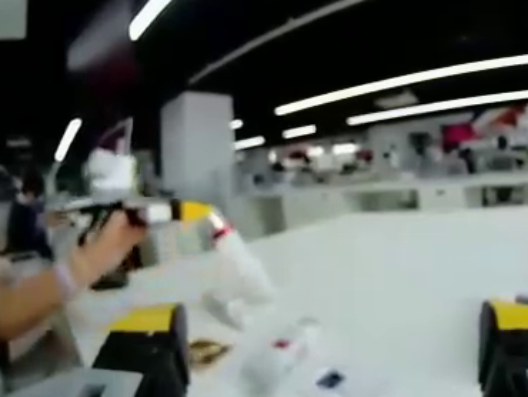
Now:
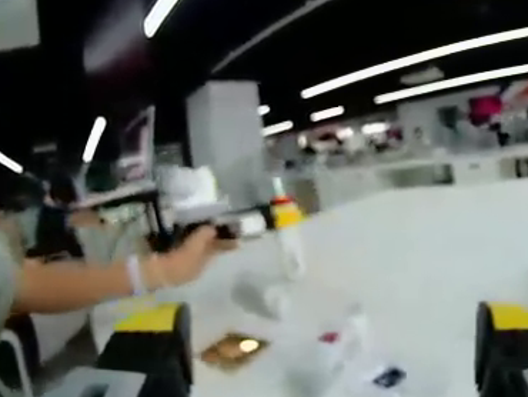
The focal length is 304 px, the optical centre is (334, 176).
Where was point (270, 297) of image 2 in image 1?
[233, 307]
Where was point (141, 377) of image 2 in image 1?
on the gripper
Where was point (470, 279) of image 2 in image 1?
[424, 302]
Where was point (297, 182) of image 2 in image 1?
[264, 197]
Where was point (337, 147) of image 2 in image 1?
[306, 166]
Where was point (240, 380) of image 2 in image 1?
[206, 381]
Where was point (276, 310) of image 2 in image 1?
[238, 319]
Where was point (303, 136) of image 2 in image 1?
[273, 152]
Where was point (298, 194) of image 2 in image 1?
[264, 211]
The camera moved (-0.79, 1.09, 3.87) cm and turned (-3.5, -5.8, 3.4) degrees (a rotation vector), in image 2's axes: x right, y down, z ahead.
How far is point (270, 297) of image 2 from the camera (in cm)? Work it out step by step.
Match in image 1: (233, 307)
Lens distortion: too large to triangulate
Depth ≈ 34.4 cm
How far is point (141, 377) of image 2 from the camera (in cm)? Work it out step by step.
Match in image 1: it moves with the camera, so can't triangulate
Depth ≈ 5.5 cm
